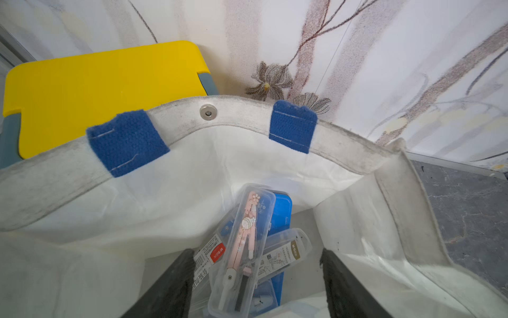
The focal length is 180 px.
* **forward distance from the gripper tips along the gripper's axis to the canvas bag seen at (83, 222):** 1.0 in
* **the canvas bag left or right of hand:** Left
